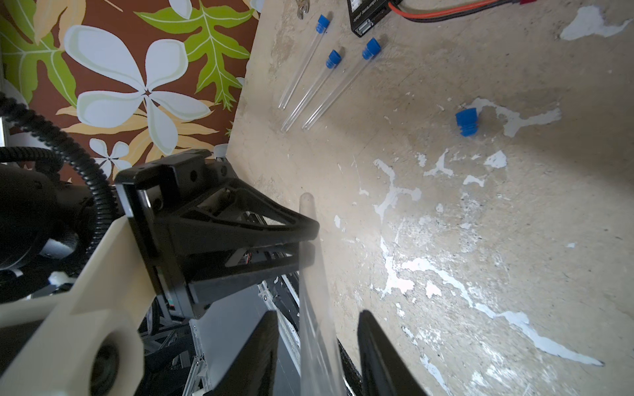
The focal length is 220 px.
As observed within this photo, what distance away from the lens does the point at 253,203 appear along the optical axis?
0.166 metres

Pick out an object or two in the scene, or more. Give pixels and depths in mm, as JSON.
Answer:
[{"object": "blue stopper", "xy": [372, 48], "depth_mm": 273}]

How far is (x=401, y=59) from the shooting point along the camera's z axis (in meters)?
0.258

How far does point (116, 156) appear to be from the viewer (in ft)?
1.795

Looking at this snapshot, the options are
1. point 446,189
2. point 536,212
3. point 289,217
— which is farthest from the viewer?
point 446,189

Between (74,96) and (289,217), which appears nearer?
(289,217)

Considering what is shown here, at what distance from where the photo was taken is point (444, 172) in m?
0.221

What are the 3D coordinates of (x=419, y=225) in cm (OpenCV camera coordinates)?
(11.1, 2.8, 23.7)

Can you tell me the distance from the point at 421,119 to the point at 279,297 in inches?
14.19

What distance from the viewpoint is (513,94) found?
184 millimetres

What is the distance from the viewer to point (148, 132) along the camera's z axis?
559 mm

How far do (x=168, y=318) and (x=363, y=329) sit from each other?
0.138 meters

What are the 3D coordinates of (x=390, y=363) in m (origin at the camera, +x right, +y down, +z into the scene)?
(0.022, 0.046, 0.065)

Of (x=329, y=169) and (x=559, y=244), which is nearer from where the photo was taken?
(x=559, y=244)

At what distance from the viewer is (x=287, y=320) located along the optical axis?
0.400 meters

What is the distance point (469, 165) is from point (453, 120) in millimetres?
45

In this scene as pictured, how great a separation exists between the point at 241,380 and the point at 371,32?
348 millimetres

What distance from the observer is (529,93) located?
0.580ft
